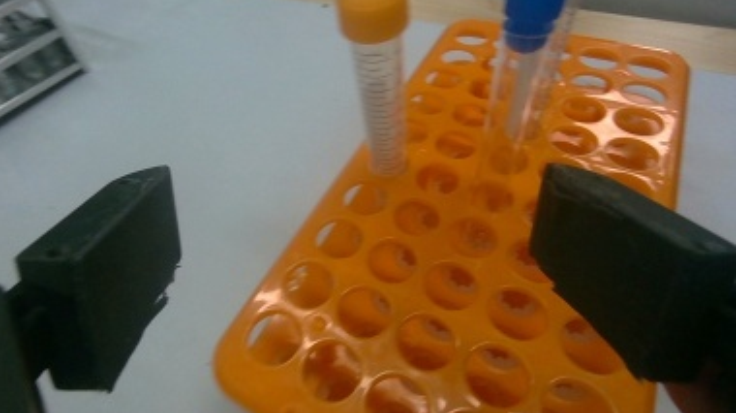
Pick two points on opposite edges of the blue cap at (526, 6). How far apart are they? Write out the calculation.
Real span ≈ 1.5 cm
Edges: (506, 1), (559, 14)
Span in the image = √((559 - 506)² + (14 - 1)²) = 55 px
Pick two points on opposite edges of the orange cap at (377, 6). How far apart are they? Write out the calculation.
Real span ≈ 1.9 cm
Edges: (338, 11), (405, 4)
Span in the image = √((405 - 338)² + (11 - 4)²) = 67 px
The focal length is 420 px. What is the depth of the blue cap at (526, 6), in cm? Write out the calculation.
Depth = focal length × real span / span in the image = 420 × 1.5 / 55 = 11.5 cm
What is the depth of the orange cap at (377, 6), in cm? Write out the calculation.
Depth = focal length × real span / span in the image = 420 × 1.9 / 67 = 11.9 cm
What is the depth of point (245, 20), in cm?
39.6
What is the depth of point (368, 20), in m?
0.118
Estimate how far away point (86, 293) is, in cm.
6.3
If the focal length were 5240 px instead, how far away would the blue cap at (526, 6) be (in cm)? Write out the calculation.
Depth = focal length × real span / span in the image = 5240 × 1.5 / 55 = 142.9 cm
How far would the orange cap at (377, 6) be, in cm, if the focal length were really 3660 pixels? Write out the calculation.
Depth = focal length × real span / span in the image = 3660 × 1.9 / 67 = 103.8 cm
